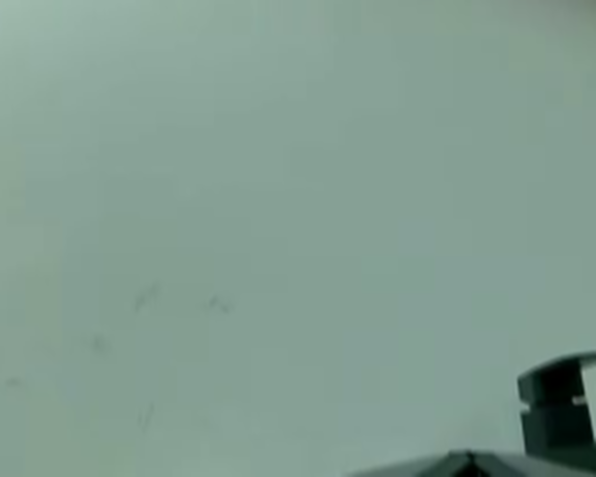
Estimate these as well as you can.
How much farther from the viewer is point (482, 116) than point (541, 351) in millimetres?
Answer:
189
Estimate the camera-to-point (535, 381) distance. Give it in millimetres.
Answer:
188
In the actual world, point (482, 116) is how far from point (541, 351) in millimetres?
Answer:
349
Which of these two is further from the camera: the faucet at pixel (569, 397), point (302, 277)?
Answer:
point (302, 277)
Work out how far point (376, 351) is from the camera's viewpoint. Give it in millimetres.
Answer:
287
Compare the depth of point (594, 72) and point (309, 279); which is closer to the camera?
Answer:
point (309, 279)
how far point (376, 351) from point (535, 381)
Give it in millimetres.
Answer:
137
